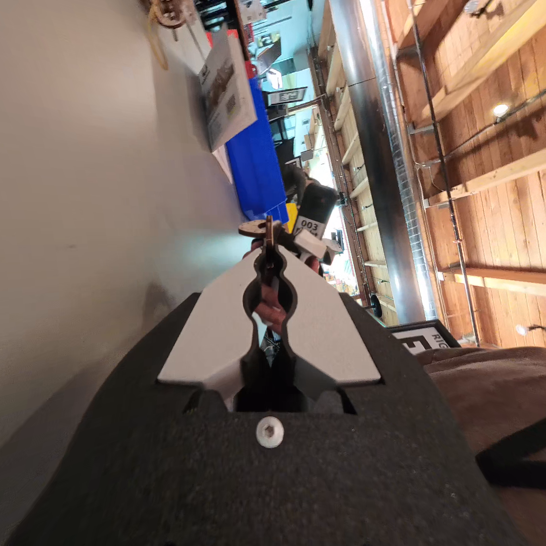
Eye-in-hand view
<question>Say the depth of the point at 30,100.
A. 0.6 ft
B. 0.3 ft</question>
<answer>B</answer>
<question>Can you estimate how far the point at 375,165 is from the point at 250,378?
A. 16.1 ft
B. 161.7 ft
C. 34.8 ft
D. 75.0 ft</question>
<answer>A</answer>
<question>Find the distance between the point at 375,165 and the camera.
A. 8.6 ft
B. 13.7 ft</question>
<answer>B</answer>
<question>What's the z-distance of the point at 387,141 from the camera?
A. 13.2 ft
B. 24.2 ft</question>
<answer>A</answer>
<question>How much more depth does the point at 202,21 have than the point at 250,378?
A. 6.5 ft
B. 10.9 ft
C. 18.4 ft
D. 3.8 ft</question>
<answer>B</answer>
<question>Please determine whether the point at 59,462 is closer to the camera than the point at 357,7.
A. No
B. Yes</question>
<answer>B</answer>
